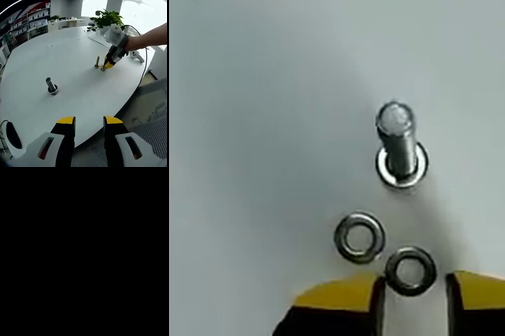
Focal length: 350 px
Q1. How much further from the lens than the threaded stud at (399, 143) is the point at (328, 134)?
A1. 6.1 centimeters.

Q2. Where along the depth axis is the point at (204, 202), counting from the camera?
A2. 15.2 centimeters.

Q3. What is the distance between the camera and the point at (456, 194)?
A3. 12.9 centimeters.

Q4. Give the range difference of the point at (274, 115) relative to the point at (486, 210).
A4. 2.6 centimeters.

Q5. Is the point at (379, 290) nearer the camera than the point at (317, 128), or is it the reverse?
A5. The point at (379, 290).

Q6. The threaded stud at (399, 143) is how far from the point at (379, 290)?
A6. 4.6 centimeters.

